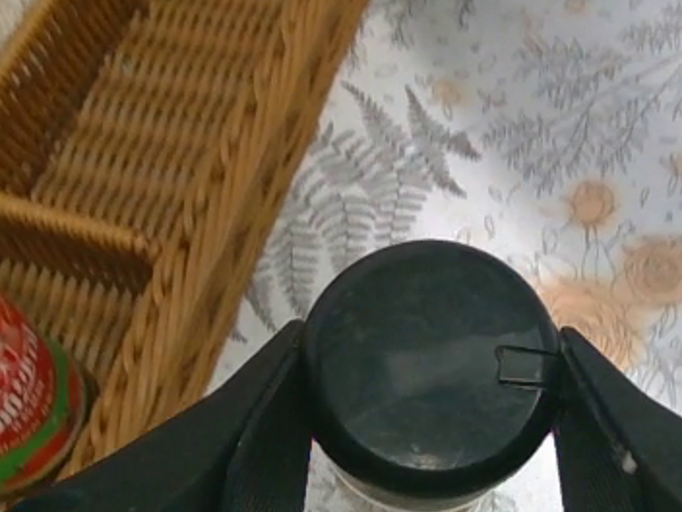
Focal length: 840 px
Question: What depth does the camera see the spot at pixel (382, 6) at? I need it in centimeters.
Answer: Depth: 38.7 cm.

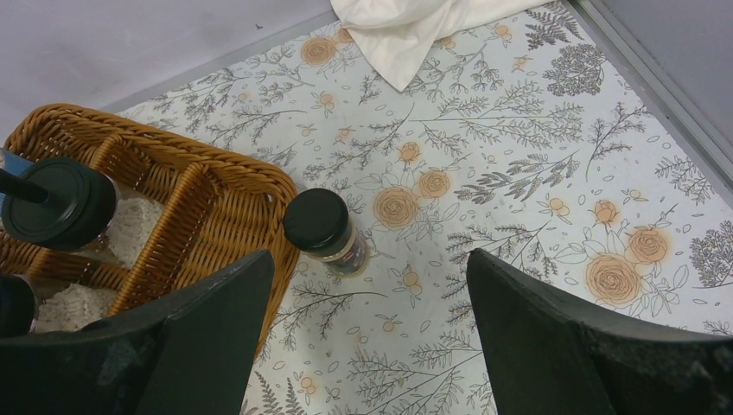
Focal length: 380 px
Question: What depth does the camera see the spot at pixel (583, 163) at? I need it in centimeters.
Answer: Depth: 32.4 cm.

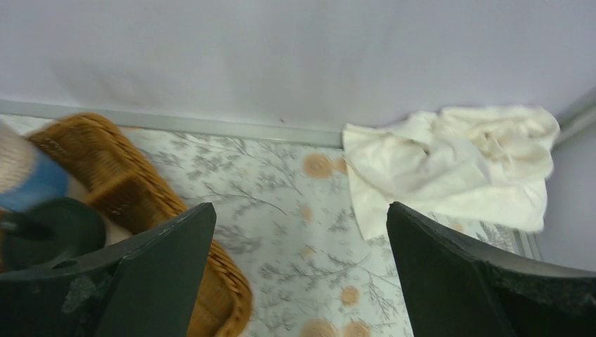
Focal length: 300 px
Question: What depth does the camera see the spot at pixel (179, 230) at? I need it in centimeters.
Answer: Depth: 10.8 cm.

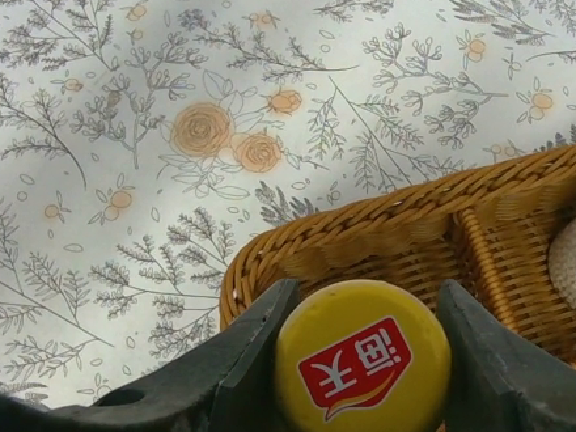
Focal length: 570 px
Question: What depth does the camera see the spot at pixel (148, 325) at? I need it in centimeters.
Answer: Depth: 33.4 cm.

